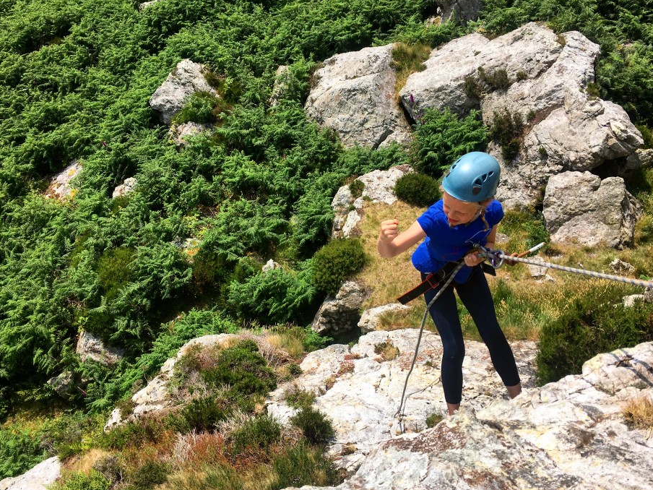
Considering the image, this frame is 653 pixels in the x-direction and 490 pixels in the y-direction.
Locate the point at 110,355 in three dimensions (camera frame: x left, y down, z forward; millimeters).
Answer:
(5057, 2583, 11877)

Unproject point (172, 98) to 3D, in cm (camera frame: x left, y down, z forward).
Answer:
(496, -470, 1622)

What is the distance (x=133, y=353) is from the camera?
1188 centimetres

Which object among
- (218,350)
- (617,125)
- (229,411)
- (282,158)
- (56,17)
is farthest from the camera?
(56,17)

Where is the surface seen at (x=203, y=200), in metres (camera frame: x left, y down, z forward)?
(3.44, -1.24, 14.11)

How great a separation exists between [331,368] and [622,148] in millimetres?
7854

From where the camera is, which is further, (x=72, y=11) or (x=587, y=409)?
(x=72, y=11)

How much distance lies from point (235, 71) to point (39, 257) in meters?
8.28

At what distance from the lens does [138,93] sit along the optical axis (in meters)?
17.1

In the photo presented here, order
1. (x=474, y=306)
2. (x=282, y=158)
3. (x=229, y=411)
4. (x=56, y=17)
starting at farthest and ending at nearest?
(x=56, y=17), (x=282, y=158), (x=229, y=411), (x=474, y=306)

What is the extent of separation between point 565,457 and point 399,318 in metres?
5.67

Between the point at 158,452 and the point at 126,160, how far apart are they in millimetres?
10898

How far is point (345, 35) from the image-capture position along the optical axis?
16.4 meters

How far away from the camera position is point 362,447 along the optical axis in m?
6.20

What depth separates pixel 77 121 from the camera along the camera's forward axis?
17.3 metres

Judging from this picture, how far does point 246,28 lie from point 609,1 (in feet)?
38.2

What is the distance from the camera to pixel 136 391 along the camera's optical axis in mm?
10826

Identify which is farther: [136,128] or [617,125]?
[136,128]

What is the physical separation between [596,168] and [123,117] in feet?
45.4

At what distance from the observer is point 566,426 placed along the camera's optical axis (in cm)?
394

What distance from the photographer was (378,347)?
840 cm

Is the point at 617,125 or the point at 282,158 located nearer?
the point at 617,125

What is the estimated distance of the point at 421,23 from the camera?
16.5 meters
